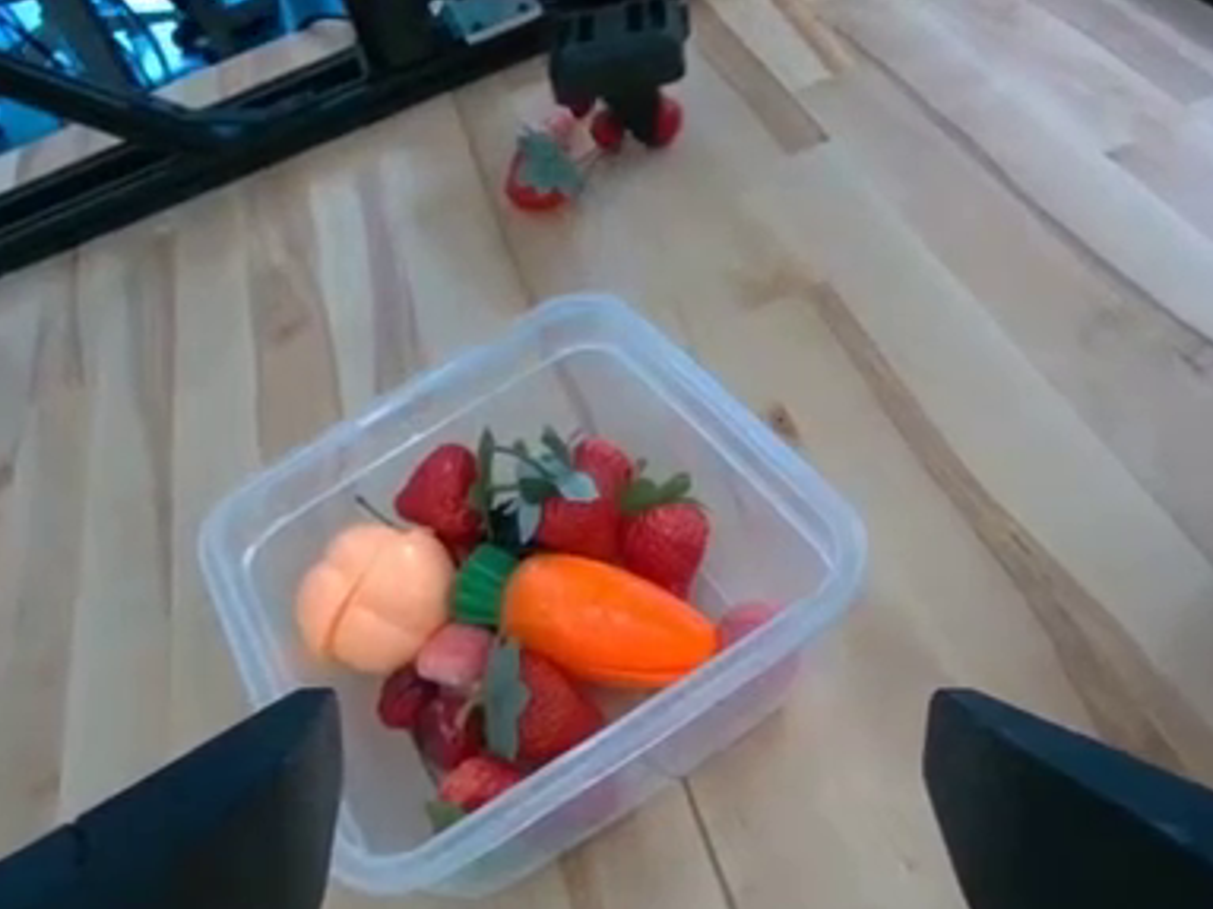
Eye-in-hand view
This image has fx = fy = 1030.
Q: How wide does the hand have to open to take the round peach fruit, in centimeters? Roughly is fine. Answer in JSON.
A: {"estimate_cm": 5}
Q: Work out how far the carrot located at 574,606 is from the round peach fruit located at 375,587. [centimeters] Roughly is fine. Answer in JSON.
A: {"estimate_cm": 7}
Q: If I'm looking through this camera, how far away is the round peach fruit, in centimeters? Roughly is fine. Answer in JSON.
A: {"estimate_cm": 34}
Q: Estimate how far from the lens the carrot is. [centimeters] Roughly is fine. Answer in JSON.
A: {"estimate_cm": 32}
